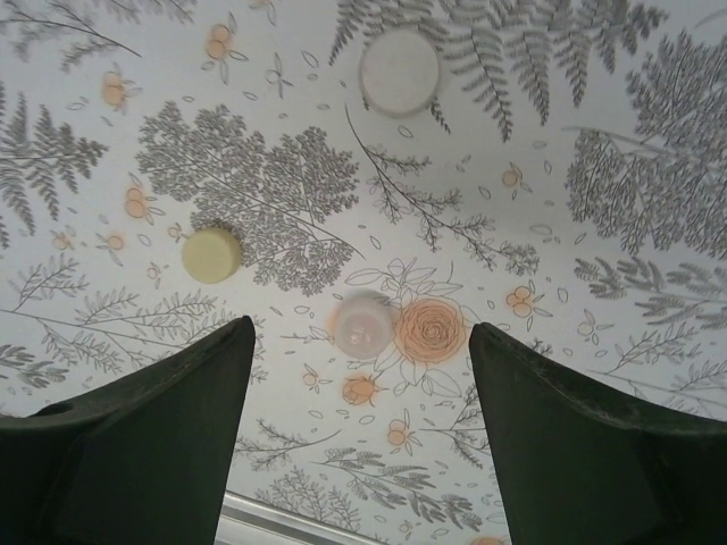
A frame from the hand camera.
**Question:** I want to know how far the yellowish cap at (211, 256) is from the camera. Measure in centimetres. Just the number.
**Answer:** 24.0

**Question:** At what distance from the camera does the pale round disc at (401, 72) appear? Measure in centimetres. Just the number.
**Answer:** 22.0

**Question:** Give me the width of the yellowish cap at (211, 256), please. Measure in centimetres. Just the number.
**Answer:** 3.3

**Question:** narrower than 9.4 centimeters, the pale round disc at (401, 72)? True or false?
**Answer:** true

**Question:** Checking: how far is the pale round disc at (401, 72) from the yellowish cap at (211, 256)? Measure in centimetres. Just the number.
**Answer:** 13.6

